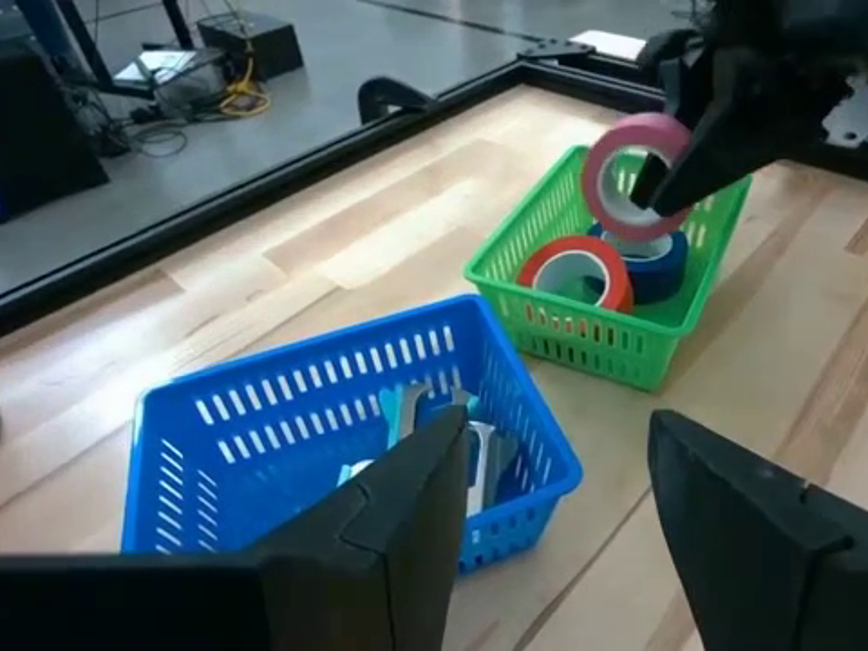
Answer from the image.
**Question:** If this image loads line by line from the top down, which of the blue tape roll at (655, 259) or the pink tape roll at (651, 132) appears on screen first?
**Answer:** the pink tape roll

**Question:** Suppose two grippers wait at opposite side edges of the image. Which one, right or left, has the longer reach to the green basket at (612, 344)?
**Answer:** left

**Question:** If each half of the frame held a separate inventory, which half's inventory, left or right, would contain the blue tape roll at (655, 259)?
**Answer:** right

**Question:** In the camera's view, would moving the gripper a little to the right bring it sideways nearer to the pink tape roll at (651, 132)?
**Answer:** yes

